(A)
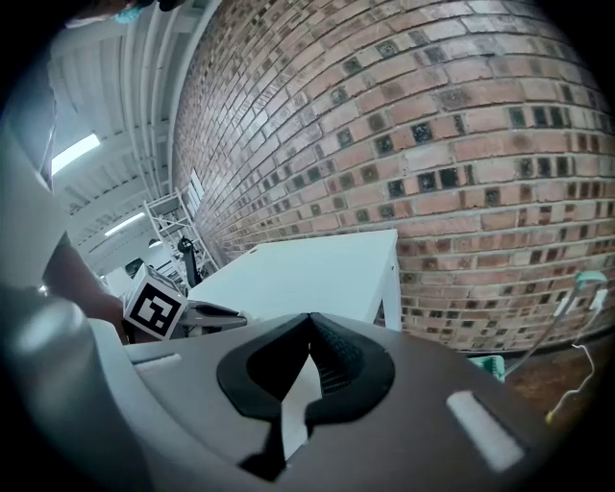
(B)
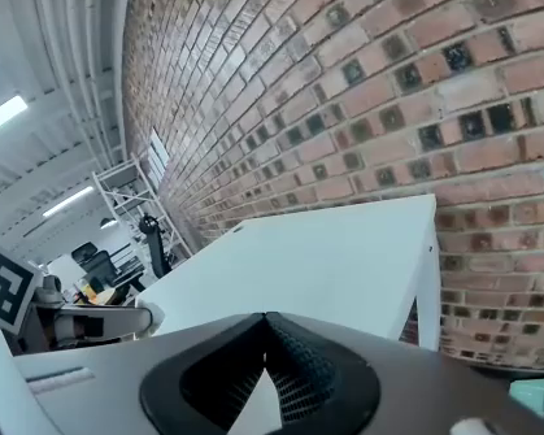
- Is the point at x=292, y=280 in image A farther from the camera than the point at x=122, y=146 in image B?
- No.
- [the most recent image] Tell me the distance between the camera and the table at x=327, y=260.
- 0.336 m.
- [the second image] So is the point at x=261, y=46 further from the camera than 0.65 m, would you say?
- No.
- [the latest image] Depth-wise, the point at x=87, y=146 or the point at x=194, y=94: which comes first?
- The point at x=194, y=94.
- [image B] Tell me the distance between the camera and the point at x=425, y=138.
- 0.312 m.
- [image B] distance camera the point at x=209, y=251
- 0.774 m.
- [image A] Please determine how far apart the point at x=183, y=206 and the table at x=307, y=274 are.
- 2.800 m.
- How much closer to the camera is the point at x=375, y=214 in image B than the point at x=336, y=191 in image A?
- 0.066 m.
